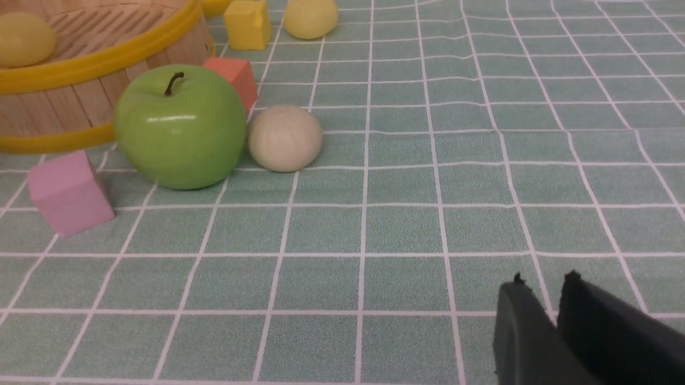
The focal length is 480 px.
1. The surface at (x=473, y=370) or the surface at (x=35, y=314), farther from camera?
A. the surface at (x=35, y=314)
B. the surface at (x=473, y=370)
A. the surface at (x=35, y=314)
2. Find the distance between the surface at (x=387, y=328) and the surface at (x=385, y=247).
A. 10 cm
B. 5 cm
B. 5 cm
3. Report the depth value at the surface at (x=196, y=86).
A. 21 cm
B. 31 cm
B. 31 cm
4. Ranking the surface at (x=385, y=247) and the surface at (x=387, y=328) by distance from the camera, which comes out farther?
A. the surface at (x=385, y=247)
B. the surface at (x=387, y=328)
A. the surface at (x=385, y=247)
